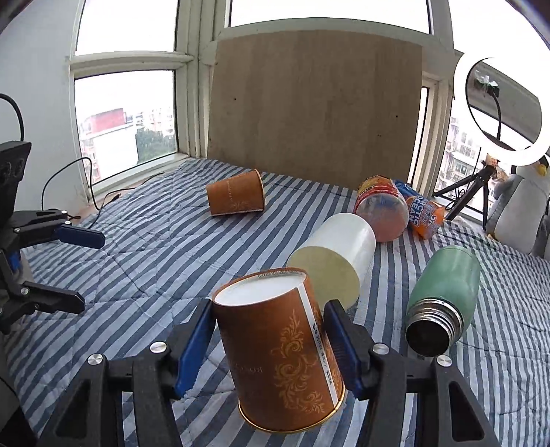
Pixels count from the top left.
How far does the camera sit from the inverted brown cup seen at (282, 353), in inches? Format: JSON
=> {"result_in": 3.4}
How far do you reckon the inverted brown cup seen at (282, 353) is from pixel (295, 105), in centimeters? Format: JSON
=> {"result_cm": 51.6}
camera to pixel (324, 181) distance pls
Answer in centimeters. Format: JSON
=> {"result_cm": 51.4}
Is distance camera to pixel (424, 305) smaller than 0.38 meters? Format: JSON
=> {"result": true}
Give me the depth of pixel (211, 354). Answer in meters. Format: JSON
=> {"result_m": 0.157}
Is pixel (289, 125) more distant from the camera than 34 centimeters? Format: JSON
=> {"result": true}
